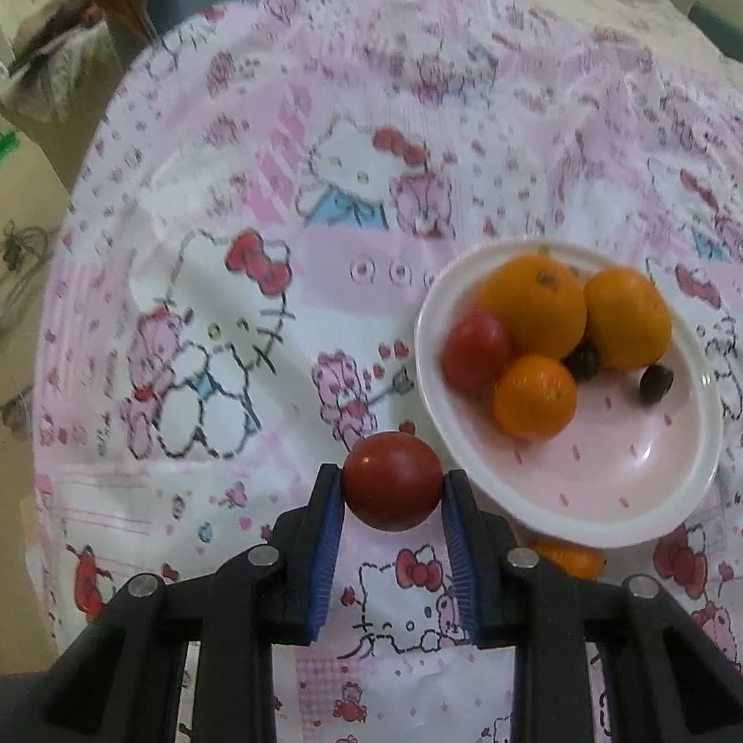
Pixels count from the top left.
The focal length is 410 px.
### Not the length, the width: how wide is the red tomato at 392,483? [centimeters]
It's about 2.9 cm across.

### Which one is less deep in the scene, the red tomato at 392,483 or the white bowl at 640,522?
Pretty sure it's the red tomato.

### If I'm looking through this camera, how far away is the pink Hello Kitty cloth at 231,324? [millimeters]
It's roughly 202 mm from the lens.

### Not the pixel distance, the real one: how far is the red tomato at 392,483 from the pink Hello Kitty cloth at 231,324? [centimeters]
Best guess: 13.8 cm.

